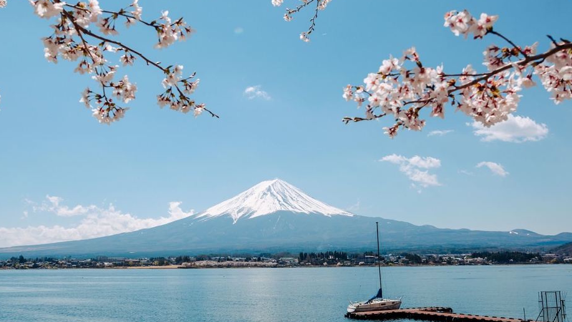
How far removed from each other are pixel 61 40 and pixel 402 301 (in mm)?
47188

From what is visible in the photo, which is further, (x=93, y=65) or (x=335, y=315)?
(x=335, y=315)

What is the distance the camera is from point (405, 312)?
33.0 metres

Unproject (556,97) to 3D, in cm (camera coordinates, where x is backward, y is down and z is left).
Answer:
(-314, -45, -189)

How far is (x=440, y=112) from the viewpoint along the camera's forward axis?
293cm

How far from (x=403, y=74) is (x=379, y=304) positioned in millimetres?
35211

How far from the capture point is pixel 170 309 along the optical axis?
4070 cm

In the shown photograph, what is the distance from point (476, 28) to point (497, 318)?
1174 inches

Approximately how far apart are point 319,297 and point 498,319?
83.2ft

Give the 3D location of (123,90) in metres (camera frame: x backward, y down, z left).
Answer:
(-3.68, -0.60, 1.38)

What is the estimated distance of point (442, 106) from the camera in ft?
9.65

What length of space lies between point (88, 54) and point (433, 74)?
2532 millimetres

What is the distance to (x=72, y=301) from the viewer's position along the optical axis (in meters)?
47.3

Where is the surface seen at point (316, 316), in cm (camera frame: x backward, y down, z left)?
(-3472, 1242, -242)

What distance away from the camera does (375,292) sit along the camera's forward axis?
5794 cm

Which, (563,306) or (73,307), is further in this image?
(73,307)

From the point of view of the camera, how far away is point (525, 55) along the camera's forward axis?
266cm

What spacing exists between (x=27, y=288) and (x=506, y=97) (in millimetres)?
80452

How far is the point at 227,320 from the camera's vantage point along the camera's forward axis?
3318cm

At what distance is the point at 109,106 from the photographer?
363 cm

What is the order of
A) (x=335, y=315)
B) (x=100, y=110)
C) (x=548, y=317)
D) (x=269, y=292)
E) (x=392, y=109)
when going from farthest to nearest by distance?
1. (x=269, y=292)
2. (x=335, y=315)
3. (x=548, y=317)
4. (x=100, y=110)
5. (x=392, y=109)

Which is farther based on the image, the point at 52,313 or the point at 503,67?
the point at 52,313

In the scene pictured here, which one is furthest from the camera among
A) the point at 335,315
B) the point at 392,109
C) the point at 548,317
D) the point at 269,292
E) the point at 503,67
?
the point at 269,292
